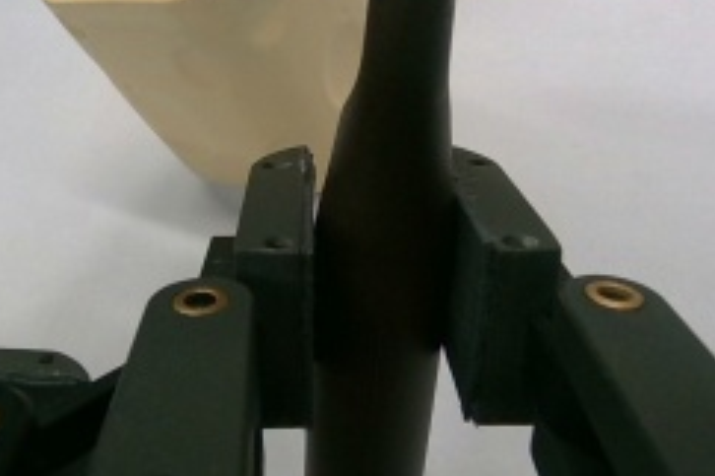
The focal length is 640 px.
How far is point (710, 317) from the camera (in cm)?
18.9
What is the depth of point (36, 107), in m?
0.378
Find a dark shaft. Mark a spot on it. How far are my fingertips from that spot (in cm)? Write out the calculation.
Where the fingertips would meet: pixel (374, 252), depth ≈ 11.2 cm
Dark shaft: pixel (382, 217), depth ≈ 8.5 cm
Ahead = object depth - fingertip depth = 8.5 - 11.2 = -2.7 cm
Right of the fingertips ≈ -0.1 cm
Down from the fingertips ≈ -0.6 cm
Distance = sqrt(ahead^2 + right^2 + down^2) = sqrt((-2.7)^2 + (-0.1)^2 + (-0.6)^2) = 2.8 cm
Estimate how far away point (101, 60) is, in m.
0.222
